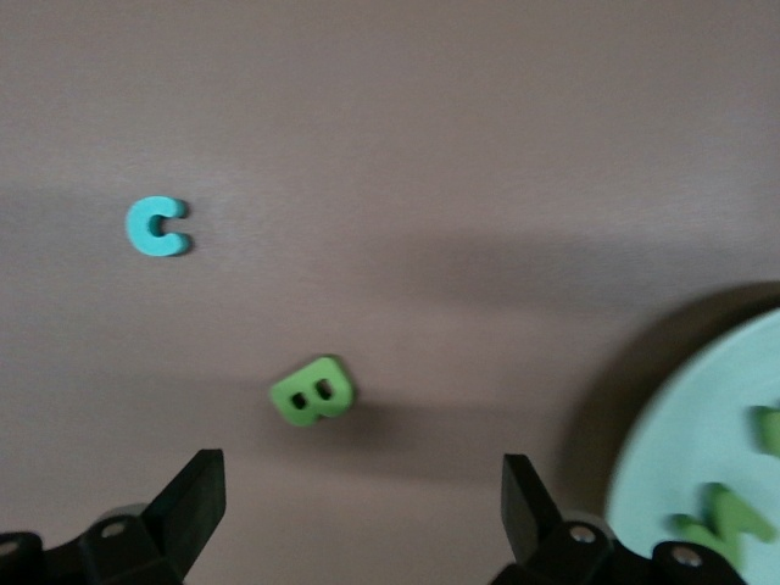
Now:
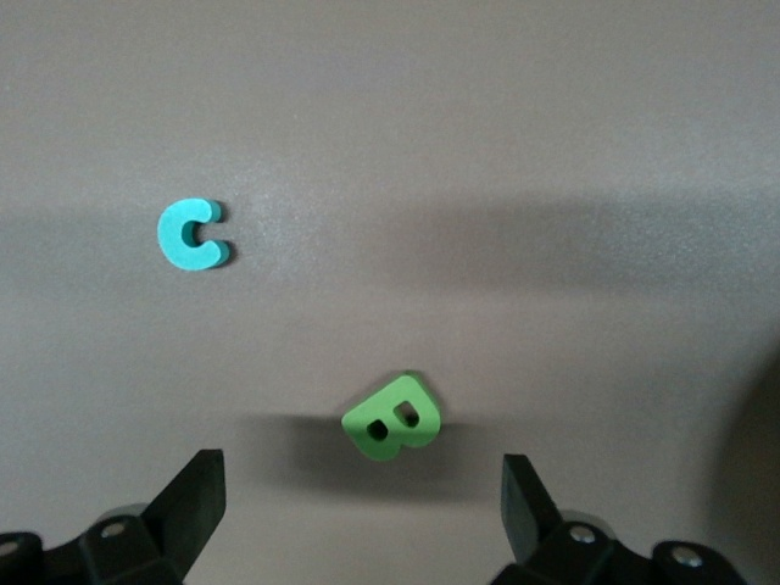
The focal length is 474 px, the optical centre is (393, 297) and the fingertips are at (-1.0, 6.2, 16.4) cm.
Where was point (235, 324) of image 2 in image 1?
[187, 304]
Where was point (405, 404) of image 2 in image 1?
[323, 381]
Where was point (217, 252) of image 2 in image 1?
[177, 243]
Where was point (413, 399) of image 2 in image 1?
[331, 377]
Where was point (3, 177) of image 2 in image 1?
out of view
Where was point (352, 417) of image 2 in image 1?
[278, 388]
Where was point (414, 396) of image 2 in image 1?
[332, 375]
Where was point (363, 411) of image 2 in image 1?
[288, 384]
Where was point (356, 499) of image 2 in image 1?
[276, 457]
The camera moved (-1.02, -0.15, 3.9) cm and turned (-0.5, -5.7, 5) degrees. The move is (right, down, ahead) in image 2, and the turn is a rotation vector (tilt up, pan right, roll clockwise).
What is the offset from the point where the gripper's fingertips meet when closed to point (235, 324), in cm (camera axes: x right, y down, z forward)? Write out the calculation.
In image 1: (187, 304)
Lens distortion: small
Without the rotation = (187, 304) rotated by (0.5, 5.7, -5) degrees = (242, 315)
Disparity in y = 315 - 324 = -9 px, too small to triangulate
Estimated depth ≈ 17.2 cm
Right of the camera = (x - centre x) × depth / focal length = (235 - 393) × 17.2 / 474 = -5.7 cm
Down from the camera = (y - centre y) × depth / focal length = (324 - 297) × 17.2 / 474 = 1.0 cm
From the fingertips = (right, down, depth) - fingertips = (-5.7, 1.0, 17.2) - (-1.0, 6.2, 16.4) = (-4.7, -5.2, 0.8) cm
Between the fingers? no
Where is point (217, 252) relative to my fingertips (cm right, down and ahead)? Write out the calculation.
In image 1: (177, 243)
Lens distortion: small, but there's too little parallax to triangulate reliably
Estimated depth ≈ 16.1 cm
Right of the camera = (x - centre x) × depth / focal length = (217 - 393) × 16.1 / 474 = -6.0 cm
Down from the camera = (y - centre y) × depth / focal length = (252 - 297) × 16.1 / 474 = -1.5 cm
From the fingertips = (right, down, depth) - fingertips = (-6.0, -1.5, 16.1) - (-1.0, 6.2, 16.4) = (-5.0, -7.7, -0.3) cm
Between the fingers? no
